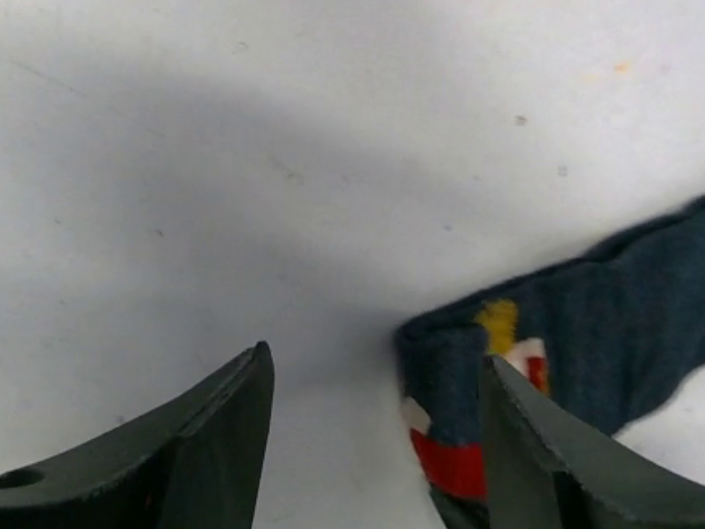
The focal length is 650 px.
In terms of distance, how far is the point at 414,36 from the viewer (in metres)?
0.17

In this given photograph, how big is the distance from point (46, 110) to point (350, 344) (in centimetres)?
10.0

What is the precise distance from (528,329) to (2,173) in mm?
156

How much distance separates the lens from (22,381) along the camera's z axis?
0.16m

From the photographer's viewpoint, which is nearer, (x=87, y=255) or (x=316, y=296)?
(x=87, y=255)

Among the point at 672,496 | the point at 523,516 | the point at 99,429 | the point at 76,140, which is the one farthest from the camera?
the point at 99,429

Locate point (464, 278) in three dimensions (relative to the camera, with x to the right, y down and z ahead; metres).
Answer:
(0.036, 0.005, 0.205)

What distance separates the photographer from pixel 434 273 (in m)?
0.20

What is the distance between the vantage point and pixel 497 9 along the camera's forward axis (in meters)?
0.18

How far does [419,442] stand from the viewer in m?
0.20

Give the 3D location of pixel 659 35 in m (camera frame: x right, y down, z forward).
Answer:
(0.104, -0.077, 0.212)

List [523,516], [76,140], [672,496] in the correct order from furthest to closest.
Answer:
[76,140], [523,516], [672,496]

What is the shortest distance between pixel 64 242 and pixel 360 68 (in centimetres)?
8.4

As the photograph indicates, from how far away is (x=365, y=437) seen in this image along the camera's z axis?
207 millimetres

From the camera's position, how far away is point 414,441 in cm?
20.3

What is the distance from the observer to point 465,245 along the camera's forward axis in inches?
7.95

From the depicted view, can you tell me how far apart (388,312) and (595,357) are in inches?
3.43

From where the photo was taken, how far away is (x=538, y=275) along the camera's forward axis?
215mm

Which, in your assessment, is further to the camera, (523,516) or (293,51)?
(293,51)

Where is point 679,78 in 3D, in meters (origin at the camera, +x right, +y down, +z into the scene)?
(0.116, -0.066, 0.221)

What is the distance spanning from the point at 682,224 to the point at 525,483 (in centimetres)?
18.0

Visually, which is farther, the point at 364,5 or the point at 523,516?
the point at 364,5

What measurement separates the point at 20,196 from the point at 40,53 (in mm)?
30
